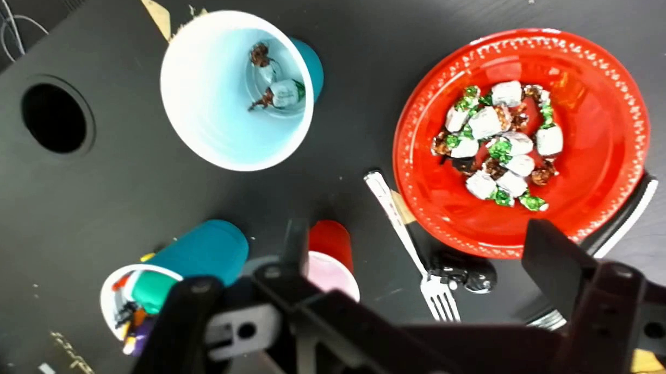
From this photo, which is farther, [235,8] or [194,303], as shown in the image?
[235,8]

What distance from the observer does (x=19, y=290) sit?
516mm

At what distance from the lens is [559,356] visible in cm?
7.5

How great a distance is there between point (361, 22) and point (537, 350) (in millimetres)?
294

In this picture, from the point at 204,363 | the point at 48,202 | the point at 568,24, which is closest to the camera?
the point at 204,363

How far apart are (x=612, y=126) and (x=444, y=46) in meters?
0.14

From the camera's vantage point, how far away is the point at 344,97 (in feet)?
1.15

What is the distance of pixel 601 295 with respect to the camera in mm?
96

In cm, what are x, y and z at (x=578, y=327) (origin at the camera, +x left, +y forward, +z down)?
(-5.3, 8.5, 3.0)

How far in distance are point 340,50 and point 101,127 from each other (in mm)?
254

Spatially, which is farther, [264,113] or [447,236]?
[264,113]

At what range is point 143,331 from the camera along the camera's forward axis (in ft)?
0.99

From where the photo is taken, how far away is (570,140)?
31.5 cm

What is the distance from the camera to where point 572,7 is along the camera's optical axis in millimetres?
296

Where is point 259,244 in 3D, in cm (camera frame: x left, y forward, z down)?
(7.7, 42.1, 6.1)

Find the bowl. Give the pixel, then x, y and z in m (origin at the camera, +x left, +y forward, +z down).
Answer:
(597, 149), at (-0.199, 0.297, -0.028)

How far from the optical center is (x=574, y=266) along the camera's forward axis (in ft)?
0.41

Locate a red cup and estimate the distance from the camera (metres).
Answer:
(333, 241), 0.342 metres

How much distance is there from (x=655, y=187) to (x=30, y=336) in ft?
2.42

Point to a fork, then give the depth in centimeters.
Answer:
(402, 236), 37.6 centimeters
